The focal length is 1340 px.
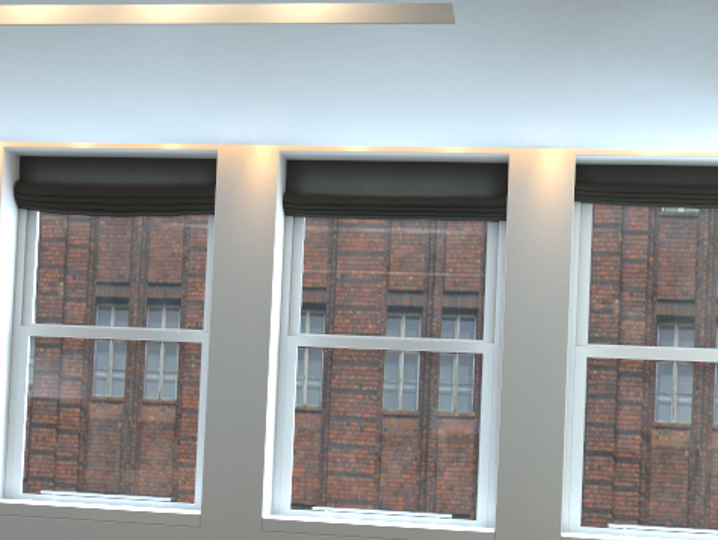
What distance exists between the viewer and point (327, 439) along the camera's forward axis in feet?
28.4

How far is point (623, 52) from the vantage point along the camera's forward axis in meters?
5.96

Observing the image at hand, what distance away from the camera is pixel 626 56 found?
6.04 m

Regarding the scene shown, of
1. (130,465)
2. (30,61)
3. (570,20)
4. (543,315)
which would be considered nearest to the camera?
(570,20)

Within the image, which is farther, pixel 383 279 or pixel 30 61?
pixel 383 279

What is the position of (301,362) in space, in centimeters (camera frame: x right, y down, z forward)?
(-38, 60, 874)

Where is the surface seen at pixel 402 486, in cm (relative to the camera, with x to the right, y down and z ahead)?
(28, 139, 859)

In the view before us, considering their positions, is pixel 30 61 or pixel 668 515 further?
pixel 668 515

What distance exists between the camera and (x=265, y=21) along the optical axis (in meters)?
5.69

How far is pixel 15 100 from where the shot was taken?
733 centimetres

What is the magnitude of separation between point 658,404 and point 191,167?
338 centimetres

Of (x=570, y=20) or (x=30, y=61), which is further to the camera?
(x=30, y=61)

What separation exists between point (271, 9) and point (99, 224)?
12.1 ft

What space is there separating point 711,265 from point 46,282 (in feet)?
14.3

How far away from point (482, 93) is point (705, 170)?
2.33m

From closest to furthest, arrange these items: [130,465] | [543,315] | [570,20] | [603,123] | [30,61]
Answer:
[570,20] < [30,61] < [603,123] < [543,315] < [130,465]

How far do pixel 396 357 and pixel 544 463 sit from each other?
119 centimetres

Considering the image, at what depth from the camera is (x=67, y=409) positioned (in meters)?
8.88

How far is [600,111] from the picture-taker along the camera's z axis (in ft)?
23.4

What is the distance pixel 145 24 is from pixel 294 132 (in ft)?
7.39

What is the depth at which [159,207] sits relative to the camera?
8846 mm

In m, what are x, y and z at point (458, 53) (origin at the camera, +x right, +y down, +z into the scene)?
(0.44, -0.96, 6.07)

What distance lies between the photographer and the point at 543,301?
8.27 m
